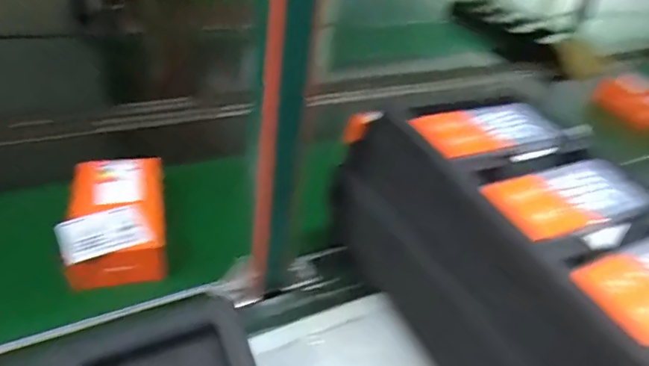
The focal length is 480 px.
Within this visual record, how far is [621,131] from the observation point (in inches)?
50.33

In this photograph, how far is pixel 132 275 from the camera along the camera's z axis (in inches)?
21.53

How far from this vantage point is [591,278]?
1.273 feet

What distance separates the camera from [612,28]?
2.214 metres

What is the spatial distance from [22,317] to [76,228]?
1.338ft

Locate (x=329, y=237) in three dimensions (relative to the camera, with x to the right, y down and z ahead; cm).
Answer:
(0.7, 7.6, 67.8)

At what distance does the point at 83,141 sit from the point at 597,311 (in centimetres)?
81.7

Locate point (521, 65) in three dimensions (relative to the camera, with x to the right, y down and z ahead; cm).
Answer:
(66.3, -39.5, 161.2)

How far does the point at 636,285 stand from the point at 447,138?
0.220 meters

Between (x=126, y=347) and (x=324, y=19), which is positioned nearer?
(x=126, y=347)

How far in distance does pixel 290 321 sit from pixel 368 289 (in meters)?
0.115

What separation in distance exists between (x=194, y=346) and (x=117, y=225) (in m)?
0.237

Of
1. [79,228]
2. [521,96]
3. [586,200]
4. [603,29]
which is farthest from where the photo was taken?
[603,29]

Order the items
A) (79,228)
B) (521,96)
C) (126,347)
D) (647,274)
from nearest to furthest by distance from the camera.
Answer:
(126,347) < (647,274) < (79,228) < (521,96)

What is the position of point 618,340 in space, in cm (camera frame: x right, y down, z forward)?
(22.1, 11.8, 36.1)

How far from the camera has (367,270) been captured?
2.018ft

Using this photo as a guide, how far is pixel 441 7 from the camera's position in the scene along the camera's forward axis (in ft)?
8.802

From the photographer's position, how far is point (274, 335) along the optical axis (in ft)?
1.697

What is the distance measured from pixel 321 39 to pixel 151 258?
2223 mm

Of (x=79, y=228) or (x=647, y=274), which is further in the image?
(x=79, y=228)

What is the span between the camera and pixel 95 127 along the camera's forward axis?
86.5 centimetres

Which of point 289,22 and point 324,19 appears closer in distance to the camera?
point 289,22

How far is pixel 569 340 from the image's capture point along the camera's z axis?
40.0cm
